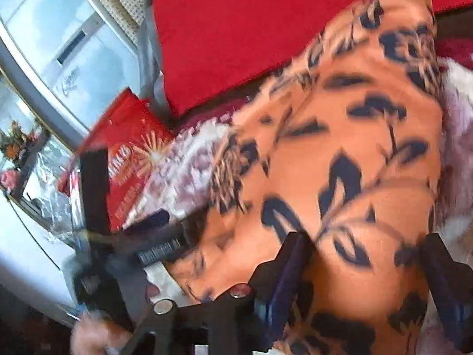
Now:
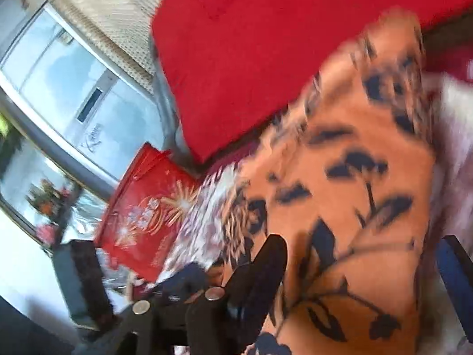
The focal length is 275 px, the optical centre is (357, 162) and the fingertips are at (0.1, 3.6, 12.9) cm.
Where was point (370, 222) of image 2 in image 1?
[393, 159]
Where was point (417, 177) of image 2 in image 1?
[431, 127]
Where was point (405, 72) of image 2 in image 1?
[419, 39]
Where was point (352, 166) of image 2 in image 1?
[374, 108]
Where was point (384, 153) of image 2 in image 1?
[402, 102]
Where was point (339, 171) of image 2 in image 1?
[360, 112]
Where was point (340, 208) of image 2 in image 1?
[363, 143]
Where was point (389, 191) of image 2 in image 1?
[407, 135]
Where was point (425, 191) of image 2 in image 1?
[437, 141]
